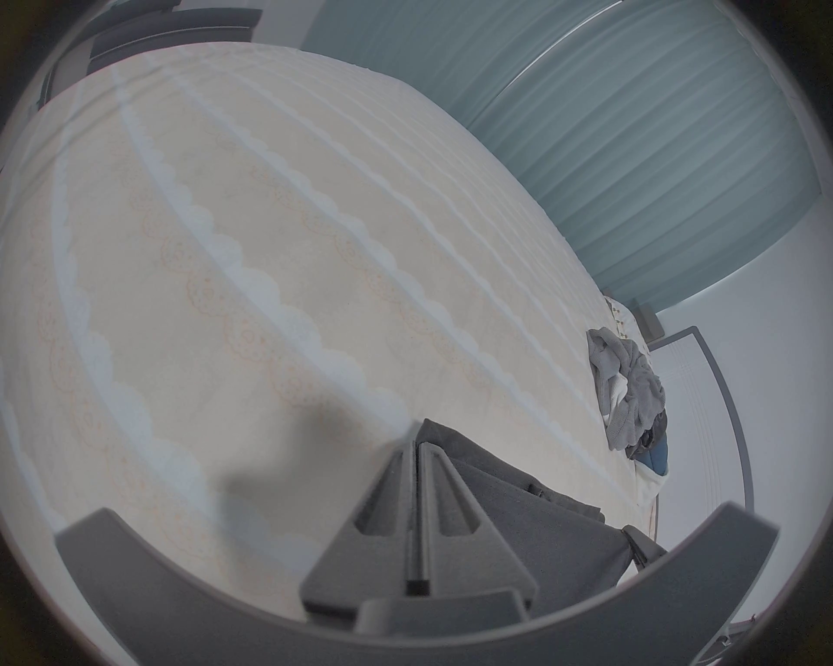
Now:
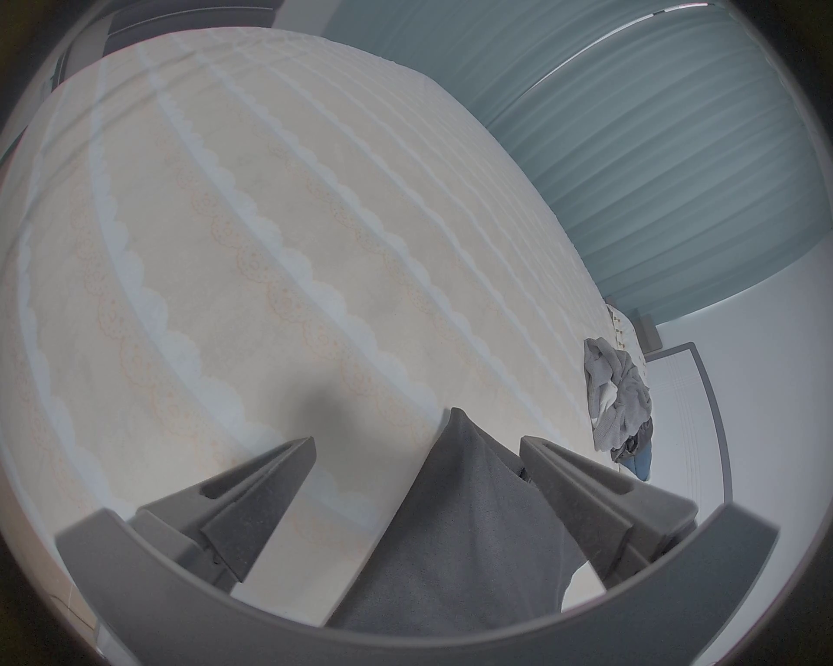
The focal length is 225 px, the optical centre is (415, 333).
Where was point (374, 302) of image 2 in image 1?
[319, 289]
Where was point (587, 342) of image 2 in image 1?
[590, 333]
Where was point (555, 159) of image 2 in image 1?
[539, 153]
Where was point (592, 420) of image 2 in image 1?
[604, 417]
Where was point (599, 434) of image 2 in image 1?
[612, 431]
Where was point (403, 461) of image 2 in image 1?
[360, 493]
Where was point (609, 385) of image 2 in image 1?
[618, 377]
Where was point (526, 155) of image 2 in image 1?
[509, 152]
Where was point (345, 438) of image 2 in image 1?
[276, 463]
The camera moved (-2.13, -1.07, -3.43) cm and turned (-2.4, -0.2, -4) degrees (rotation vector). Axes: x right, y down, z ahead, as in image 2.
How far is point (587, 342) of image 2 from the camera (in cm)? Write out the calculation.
In image 1: (590, 333)
Lens distortion: too large to triangulate
Estimated depth ≈ 42.2 cm
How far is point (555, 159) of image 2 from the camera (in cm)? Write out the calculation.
In image 1: (539, 153)
Lens distortion: too large to triangulate
Estimated depth ≈ 92.1 cm
